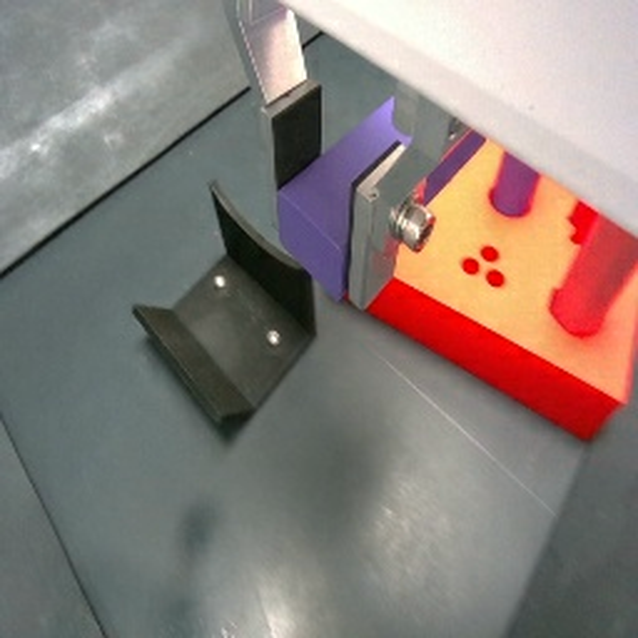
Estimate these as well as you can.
Question: what depth is the surface at x=267, y=377 at
Answer: 32.9 cm

Question: how far away is the surface at x=542, y=385 from the surface at x=267, y=377
Answer: 21.3 cm

Question: How far away from the viewer does the surface at x=611, y=345 sit?
Answer: 27.4 cm

Question: how far away is the surface at x=215, y=469 from the camera in this shot
Answer: 30.3 cm

Question: From the viewpoint of this shot, is the surface at x=404, y=532 under 10 cm away?
Answer: No

